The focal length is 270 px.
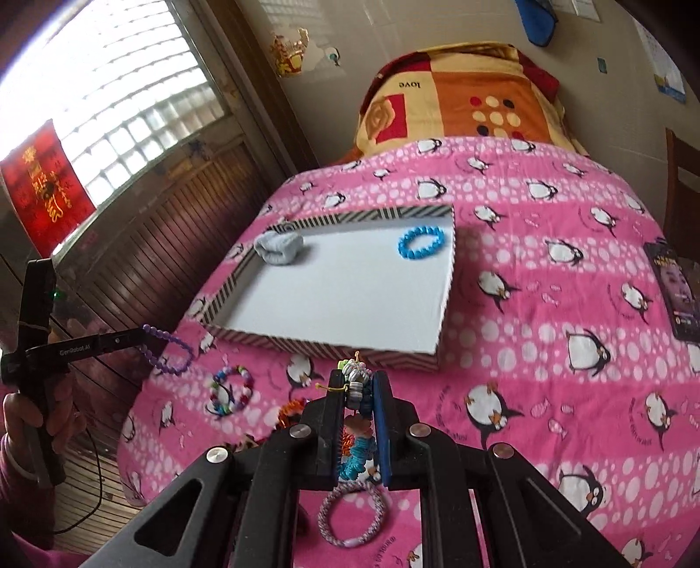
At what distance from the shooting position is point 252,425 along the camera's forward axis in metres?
0.26

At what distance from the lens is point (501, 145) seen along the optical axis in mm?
389

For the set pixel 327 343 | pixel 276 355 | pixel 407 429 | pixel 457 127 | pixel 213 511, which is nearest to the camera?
pixel 213 511

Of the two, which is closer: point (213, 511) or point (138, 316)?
point (213, 511)

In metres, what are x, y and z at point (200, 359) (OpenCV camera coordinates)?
(-0.229, 0.075, 0.355)

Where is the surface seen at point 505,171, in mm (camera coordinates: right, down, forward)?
(265, -240, 367)

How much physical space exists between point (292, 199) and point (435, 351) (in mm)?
501

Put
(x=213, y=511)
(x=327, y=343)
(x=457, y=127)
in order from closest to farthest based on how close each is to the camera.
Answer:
(x=213, y=511)
(x=327, y=343)
(x=457, y=127)

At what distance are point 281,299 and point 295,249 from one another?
0.09m

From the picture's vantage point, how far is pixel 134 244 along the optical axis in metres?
0.44

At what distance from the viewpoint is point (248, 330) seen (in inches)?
14.04

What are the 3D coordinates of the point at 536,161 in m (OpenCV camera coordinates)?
(0.335, -0.272, 0.350)

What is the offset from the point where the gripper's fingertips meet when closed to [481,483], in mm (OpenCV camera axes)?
(36, 14, -70)

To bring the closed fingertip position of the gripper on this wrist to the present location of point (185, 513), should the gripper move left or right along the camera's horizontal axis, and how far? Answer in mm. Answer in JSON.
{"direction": "left", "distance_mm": 45}

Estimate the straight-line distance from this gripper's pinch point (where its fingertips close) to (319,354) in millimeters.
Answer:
152

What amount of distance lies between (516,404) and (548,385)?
0.04 metres

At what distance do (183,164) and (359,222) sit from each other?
0.49 meters

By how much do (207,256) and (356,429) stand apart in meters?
0.68

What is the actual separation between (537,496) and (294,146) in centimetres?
100.7

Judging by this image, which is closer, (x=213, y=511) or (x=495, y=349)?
(x=213, y=511)

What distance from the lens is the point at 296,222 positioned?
44.3cm

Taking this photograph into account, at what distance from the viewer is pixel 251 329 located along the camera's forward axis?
356mm

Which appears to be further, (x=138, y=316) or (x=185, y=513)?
(x=138, y=316)

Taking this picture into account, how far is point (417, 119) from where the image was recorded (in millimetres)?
489

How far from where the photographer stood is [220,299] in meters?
0.38

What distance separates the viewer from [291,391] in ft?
0.89

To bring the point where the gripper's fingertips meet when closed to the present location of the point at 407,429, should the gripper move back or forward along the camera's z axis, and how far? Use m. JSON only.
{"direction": "back", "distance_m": 0.050}
